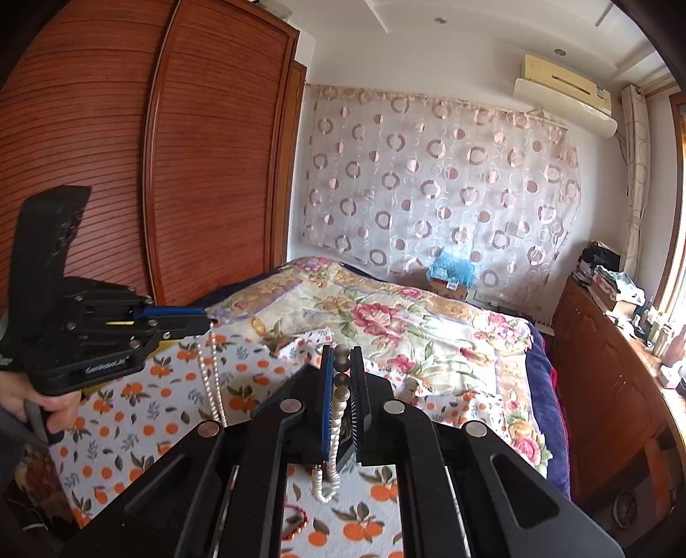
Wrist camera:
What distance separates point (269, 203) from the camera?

~132.0 centimeters.

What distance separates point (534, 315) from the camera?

~172.0 centimeters.

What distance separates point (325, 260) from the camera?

~158.8 centimeters.

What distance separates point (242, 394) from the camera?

~38.1 centimeters.

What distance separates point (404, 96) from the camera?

~161.5 centimeters.

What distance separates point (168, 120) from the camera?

~62.7 centimeters.

